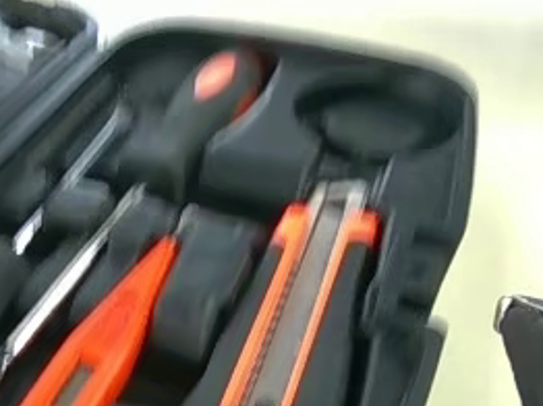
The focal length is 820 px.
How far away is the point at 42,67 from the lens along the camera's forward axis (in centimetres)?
30.8

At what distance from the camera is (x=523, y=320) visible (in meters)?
0.103

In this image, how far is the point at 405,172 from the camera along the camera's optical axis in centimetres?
27.0

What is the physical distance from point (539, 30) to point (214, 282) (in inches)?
9.98

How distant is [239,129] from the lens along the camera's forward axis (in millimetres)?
282

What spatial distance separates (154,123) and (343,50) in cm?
7.7

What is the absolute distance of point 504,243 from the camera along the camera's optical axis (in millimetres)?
276

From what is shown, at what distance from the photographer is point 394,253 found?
0.761 ft

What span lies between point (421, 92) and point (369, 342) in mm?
129

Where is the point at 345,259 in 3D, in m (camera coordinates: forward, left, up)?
(0.238, -0.020, -0.016)

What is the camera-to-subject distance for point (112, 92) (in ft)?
1.003

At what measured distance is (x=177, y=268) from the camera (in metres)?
0.229

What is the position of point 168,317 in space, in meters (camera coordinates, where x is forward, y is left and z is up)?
(0.215, 0.027, -0.030)

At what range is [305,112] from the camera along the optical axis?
0.987 ft

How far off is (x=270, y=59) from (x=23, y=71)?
0.094 metres

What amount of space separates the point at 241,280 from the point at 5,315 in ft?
0.216

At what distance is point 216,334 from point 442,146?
116 mm

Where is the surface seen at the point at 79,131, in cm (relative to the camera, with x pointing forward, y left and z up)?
(28.6, 6.7, 2.5)
